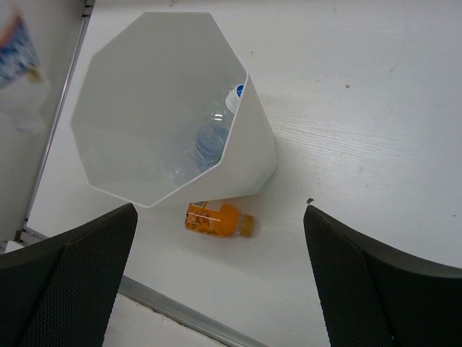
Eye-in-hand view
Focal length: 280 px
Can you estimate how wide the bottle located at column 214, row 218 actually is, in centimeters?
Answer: Something like 6.1 centimeters.
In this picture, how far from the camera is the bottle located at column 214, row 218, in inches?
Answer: Around 19.4 inches.
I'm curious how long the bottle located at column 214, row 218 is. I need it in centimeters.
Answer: It measures roughly 12.0 centimeters.
